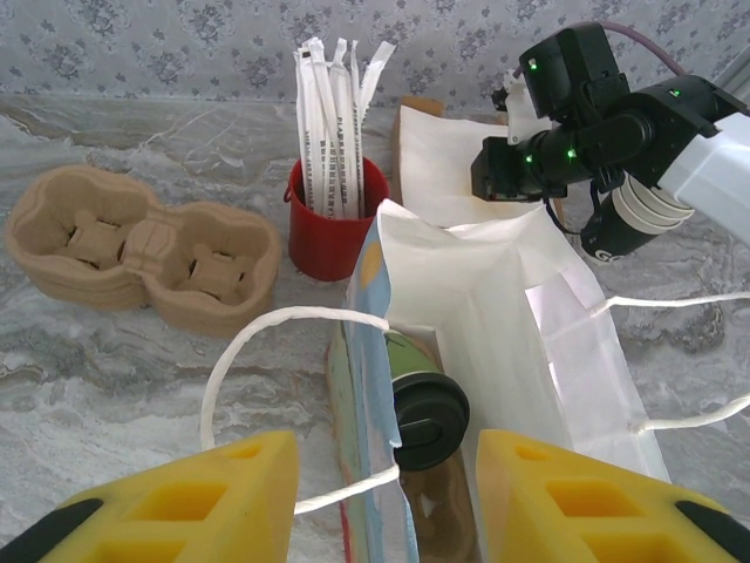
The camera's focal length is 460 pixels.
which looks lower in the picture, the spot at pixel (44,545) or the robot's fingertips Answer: The spot at pixel (44,545)
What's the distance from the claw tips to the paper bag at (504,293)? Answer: Approx. 0.258 m
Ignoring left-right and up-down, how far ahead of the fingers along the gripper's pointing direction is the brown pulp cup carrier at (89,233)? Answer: Approx. 0.323 m
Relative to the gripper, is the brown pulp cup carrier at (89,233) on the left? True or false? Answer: True
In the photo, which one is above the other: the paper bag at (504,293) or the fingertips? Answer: The paper bag at (504,293)
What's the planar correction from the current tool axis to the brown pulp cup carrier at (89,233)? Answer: Left 0.272 m / down 0.068 m
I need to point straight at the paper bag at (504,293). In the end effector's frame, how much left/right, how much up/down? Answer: Right 0.086 m / down 0.080 m
